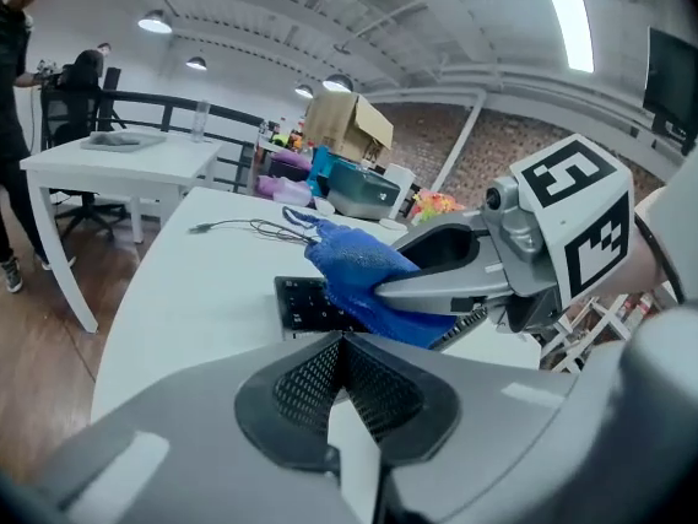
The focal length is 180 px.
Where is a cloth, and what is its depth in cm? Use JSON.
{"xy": [362, 266], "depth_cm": 13.4}
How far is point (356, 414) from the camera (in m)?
0.122
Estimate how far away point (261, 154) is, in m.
0.736
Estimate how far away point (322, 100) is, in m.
0.789
